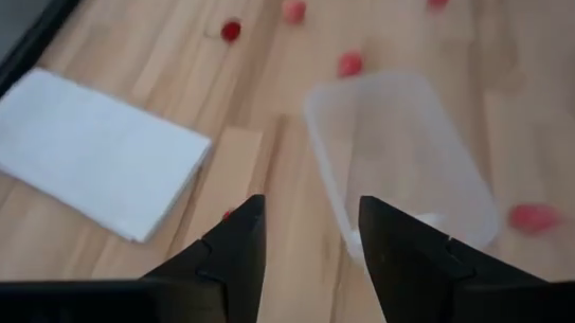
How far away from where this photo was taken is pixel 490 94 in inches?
15.22

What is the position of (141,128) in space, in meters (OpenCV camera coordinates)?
(-0.152, -0.034, 0.351)

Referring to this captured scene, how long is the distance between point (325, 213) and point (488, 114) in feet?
0.709

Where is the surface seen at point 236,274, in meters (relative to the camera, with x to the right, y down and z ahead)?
(-0.010, 0.022, 0.067)

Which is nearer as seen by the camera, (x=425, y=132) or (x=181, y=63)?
(x=425, y=132)

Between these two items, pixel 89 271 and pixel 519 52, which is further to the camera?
pixel 519 52

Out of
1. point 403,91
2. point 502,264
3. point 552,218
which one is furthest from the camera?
point 403,91

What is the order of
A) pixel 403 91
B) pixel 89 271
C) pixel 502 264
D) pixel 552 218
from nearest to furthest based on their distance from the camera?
pixel 502 264 < pixel 89 271 < pixel 552 218 < pixel 403 91

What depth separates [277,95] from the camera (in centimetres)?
38.2

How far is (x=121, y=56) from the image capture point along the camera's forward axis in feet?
1.333

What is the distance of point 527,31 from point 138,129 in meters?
0.489

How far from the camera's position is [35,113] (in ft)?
1.162

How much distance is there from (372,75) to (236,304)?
0.370 metres

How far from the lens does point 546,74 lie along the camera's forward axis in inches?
15.83

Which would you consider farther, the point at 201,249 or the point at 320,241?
the point at 320,241

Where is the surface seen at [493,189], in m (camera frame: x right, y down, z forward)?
(0.199, 0.026, 0.333)

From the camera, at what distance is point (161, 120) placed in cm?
35.7

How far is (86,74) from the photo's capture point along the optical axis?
39.3cm

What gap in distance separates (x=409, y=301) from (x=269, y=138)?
0.290 meters

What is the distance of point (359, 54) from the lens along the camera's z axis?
41.3cm

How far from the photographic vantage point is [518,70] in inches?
15.91

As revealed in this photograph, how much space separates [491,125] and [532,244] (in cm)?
12.7

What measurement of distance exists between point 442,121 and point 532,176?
100mm
